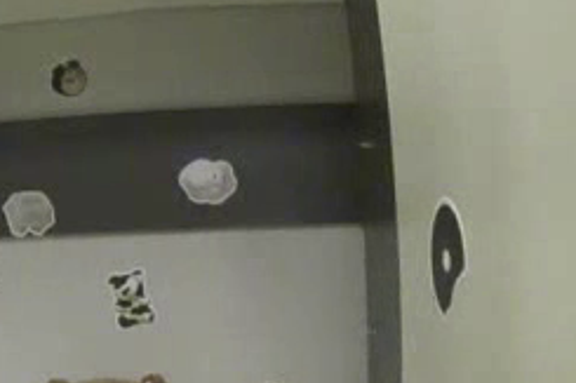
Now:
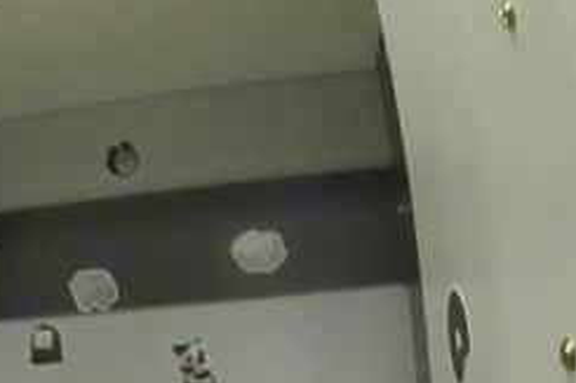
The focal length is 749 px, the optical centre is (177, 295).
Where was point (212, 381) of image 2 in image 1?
[150, 317]
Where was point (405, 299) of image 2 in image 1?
[361, 238]
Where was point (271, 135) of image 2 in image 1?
[229, 62]
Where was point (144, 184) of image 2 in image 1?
[90, 105]
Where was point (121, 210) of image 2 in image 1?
[63, 131]
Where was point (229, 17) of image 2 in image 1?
out of view
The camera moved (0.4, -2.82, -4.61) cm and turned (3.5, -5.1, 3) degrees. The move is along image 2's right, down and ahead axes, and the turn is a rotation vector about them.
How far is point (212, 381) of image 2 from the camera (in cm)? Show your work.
In image 1: (150, 317)
Lens distortion: too large to triangulate
Depth ≈ 71.0 cm
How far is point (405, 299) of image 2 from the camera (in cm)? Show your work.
In image 1: (361, 238)
Lens distortion: too large to triangulate
Depth ≈ 68.3 cm
